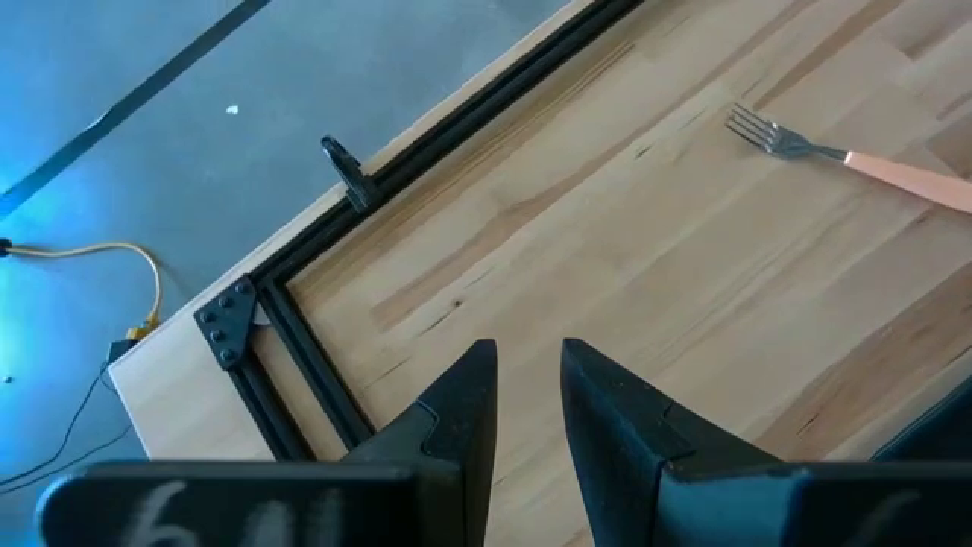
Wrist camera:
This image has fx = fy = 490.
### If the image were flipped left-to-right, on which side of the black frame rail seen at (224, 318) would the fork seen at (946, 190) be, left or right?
left

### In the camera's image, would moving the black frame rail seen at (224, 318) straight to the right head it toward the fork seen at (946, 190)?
yes

